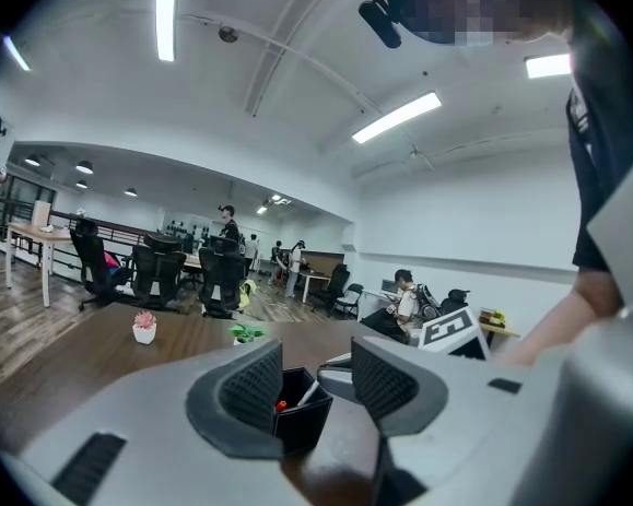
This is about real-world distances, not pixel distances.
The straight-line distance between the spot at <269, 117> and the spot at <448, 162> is 327 cm.
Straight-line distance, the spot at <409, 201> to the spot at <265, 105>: 307 cm.
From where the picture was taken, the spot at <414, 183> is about 271 cm away.
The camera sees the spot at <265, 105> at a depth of 215 cm.
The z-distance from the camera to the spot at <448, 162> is 217 cm.
